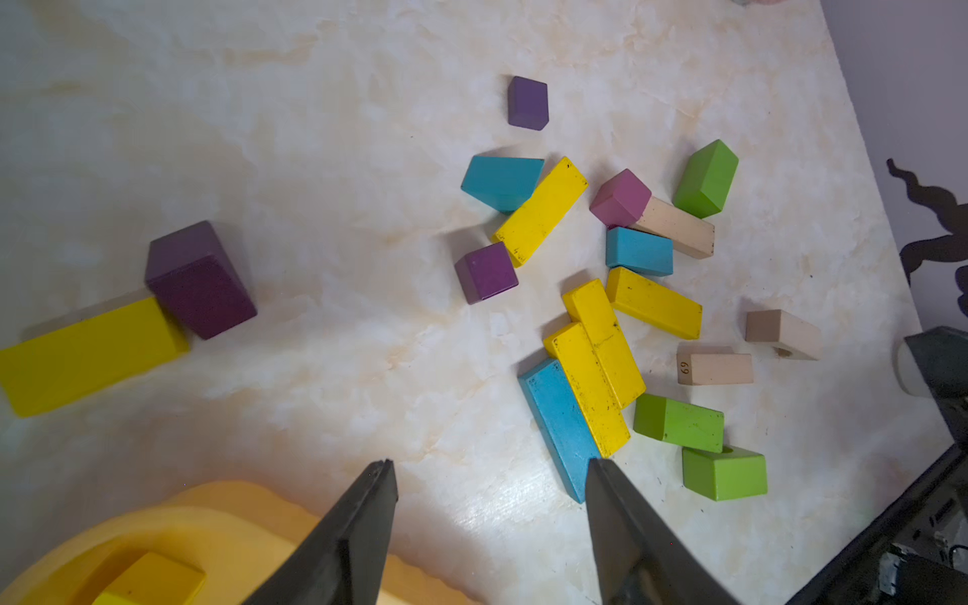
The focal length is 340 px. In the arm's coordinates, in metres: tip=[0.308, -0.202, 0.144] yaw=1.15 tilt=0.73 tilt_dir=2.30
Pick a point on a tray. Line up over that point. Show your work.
Tray: pixel (210, 519)
Going straight down, the gripper lands at: (418, 411)
Offset right in the picture ≈ -0.085 m
Offset up in the picture ≈ -0.023 m
Picture right, in the arm's axes = (cos(yaw), sin(yaw)) = (cos(1.15), sin(1.15)) = (0.408, 0.913)
Picture up, in the arm's axes = (-sin(yaw), cos(yaw)) = (-0.913, 0.408)
Move = offset right · picture right + offset up · picture up = -0.085 · (0.408, 0.913) + (-0.023) · (-0.913, 0.408) = (-0.014, -0.087) m
New position = tip + move = (0.308, -0.202) + (-0.014, -0.087) = (0.294, -0.289) m
Distance to move = √((-0.014)² + (-0.087)²) = 0.088 m
Lined up to begin with (within 0.02 m)? 0.088 ≥ 0.02, so no
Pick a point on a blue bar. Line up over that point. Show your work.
Blue bar: pixel (560, 425)
Going straight down, the gripper lands at: (418, 411)
Offset right in the picture ≈ 0.097 m
Offset up in the picture ≈ -0.013 m
Picture right, in the arm's axes = (cos(yaw), sin(yaw)) = (cos(1.15), sin(1.15)) = (0.408, 0.913)
Picture up, in the arm's axes = (-sin(yaw), cos(yaw)) = (-0.913, 0.408)
Move = offset right · picture right + offset up · picture up = 0.097 · (0.408, 0.913) + (-0.013) · (-0.913, 0.408) = (0.051, 0.083) m
New position = tip + move = (0.308, -0.202) + (0.051, 0.083) = (0.359, -0.119) m
Distance to move = √(0.051² + 0.083²) = 0.097 m
Lined up to begin with (within 0.02 m)? 0.097 ≥ 0.02, so no
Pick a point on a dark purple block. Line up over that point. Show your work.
Dark purple block: pixel (201, 282)
Going straight down, the gripper lands at: (418, 411)
Offset right in the picture ≈ -0.113 m
Offset up in the picture ≈ 0.067 m
Picture right, in the arm's axes = (cos(yaw), sin(yaw)) = (cos(1.15), sin(1.15)) = (0.408, 0.913)
Picture up, in the arm's axes = (-sin(yaw), cos(yaw)) = (-0.913, 0.408)
Move = offset right · picture right + offset up · picture up = -0.113 · (0.408, 0.913) + 0.067 · (-0.913, 0.408) = (-0.107, -0.076) m
New position = tip + move = (0.308, -0.202) + (-0.107, -0.076) = (0.201, -0.278) m
Distance to move = √((-0.107)² + (-0.076)²) = 0.131 m
Lined up to begin with (within 0.02 m)? 0.131 ≥ 0.02, so no
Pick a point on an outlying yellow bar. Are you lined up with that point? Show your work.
Outlying yellow bar: pixel (90, 356)
Going straight down, the gripper lands at: (418, 411)
Offset right in the picture ≈ -0.155 m
Offset up in the picture ≈ 0.033 m
Picture right, in the arm's axes = (cos(yaw), sin(yaw)) = (cos(1.15), sin(1.15)) = (0.408, 0.913)
Picture up, in the arm's axes = (-sin(yaw), cos(yaw)) = (-0.913, 0.408)
Move = offset right · picture right + offset up · picture up = -0.155 · (0.408, 0.913) + 0.033 · (-0.913, 0.408) = (-0.093, -0.128) m
New position = tip + move = (0.308, -0.202) + (-0.093, -0.128) = (0.215, -0.330) m
Distance to move = √((-0.093)² + (-0.128)²) = 0.158 m
Lined up (within 0.02 m)? 0.158 ≥ 0.02, so no
